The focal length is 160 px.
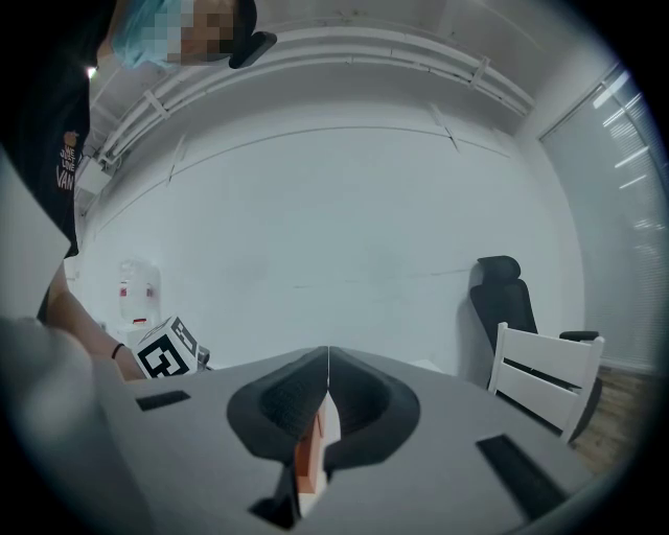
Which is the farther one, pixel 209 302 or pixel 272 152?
pixel 272 152

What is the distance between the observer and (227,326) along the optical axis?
0.752 m

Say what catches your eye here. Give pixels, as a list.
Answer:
- black office chair [501, 304]

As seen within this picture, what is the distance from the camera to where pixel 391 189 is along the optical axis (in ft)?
2.718

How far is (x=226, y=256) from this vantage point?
81.5 centimetres

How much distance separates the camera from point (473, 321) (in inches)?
27.42

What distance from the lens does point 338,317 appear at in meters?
0.736

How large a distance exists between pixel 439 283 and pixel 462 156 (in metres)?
1.022

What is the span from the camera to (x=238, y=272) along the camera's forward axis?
79.6 centimetres

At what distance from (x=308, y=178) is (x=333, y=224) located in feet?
1.129

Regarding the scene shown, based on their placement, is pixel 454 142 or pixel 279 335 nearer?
pixel 279 335

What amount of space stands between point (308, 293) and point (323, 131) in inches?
43.91

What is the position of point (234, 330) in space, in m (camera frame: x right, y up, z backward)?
(-0.554, -0.359, -0.747)

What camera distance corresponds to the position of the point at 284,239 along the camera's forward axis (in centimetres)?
81.0

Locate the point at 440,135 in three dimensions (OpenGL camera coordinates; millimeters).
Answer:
(831, 1032, -897)

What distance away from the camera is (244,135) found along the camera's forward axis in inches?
38.56

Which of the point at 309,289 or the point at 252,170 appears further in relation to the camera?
the point at 252,170

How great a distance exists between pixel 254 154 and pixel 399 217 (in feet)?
3.575
